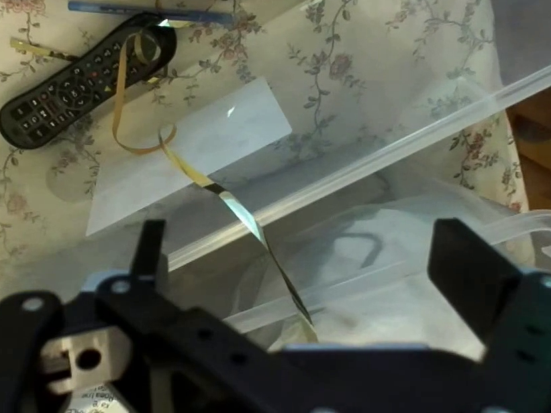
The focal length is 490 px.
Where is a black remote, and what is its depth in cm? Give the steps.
Pixel: (45, 112)
Edges: (6, 140), (171, 27)
Size in pixels = √((171 − 6)² + (140 − 27)²) = 200 px
True size ≈ 19.8 cm
Distance = focal length × true size / size in pixels = 490 × 19.8 / 200 = 48.5 cm
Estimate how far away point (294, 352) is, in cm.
9.4
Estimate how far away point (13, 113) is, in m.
0.476
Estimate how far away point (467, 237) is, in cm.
14.0
